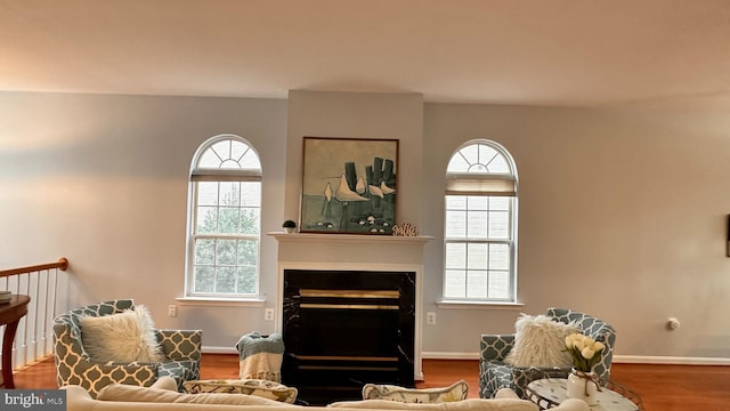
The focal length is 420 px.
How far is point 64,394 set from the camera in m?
1.35

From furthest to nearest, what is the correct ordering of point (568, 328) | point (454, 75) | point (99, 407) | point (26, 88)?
point (26, 88) → point (454, 75) → point (568, 328) → point (99, 407)

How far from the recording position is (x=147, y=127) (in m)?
4.20

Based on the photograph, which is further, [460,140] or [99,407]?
[460,140]

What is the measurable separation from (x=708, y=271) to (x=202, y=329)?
5.13 m

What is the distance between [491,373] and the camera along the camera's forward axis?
109 inches

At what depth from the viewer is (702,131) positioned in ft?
14.0

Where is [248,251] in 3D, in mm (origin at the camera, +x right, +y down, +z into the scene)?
(-1201, 474, 4281)

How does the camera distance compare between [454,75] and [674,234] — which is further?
[674,234]

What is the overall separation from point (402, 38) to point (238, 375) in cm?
298

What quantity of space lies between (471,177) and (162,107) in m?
3.22

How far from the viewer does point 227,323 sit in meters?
4.15

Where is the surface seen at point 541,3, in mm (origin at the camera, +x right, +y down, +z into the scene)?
(949, -1085, 2246)

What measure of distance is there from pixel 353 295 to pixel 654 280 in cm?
308

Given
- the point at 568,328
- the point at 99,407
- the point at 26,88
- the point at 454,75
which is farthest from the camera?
the point at 26,88

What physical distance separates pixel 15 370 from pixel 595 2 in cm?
521

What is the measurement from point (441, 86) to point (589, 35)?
128 cm

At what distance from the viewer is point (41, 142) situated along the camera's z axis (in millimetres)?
4160

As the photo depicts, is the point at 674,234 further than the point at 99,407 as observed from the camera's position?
Yes

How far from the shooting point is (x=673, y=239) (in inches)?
167

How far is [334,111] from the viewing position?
3.87m

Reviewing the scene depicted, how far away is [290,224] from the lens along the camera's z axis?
3.68 meters

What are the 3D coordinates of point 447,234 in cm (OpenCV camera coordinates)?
(86, 30, 432)
